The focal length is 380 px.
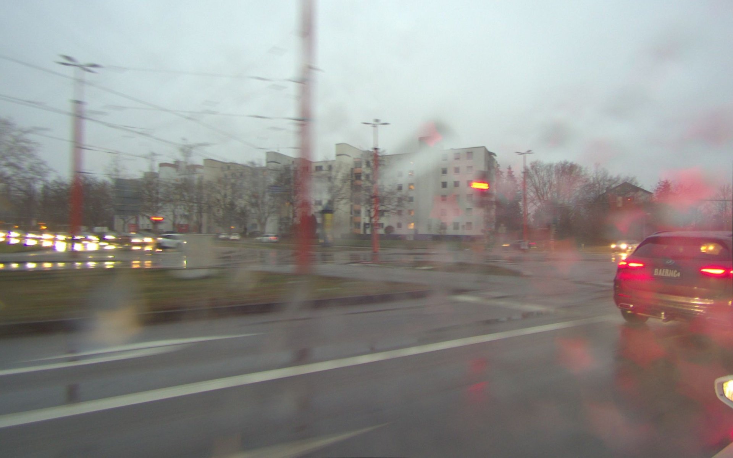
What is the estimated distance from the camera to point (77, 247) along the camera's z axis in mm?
25282

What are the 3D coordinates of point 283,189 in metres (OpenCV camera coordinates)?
(-4.21, -2.00, 18.43)

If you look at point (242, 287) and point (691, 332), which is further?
point (242, 287)

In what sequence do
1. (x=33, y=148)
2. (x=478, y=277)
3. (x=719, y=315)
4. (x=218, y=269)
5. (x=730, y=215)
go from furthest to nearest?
(x=33, y=148) → (x=730, y=215) → (x=218, y=269) → (x=478, y=277) → (x=719, y=315)

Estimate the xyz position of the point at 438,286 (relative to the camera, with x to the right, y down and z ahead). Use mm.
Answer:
(1750, 1327, 9563)

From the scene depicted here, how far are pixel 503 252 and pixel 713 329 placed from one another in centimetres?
746

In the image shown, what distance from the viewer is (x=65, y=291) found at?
8105 millimetres

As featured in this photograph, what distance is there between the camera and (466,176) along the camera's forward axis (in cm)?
7703

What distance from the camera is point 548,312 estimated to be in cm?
703

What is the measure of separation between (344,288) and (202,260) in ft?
21.0

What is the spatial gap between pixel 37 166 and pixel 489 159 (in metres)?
83.4

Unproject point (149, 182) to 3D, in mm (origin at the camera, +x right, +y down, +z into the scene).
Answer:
(-32069, -6945, 54875)

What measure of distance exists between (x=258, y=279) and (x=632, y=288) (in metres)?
9.17

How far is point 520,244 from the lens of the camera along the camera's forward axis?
49114 millimetres

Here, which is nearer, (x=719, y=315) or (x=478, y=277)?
(x=719, y=315)

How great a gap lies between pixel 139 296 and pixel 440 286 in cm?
669

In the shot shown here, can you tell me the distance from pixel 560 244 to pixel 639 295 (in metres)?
61.9

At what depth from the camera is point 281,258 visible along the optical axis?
18.4m

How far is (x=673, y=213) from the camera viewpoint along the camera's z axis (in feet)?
17.0

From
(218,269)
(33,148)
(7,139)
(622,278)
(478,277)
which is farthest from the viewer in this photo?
(33,148)

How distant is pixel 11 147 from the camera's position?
5965 centimetres

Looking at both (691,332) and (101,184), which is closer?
(691,332)

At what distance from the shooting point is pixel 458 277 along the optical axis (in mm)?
12720
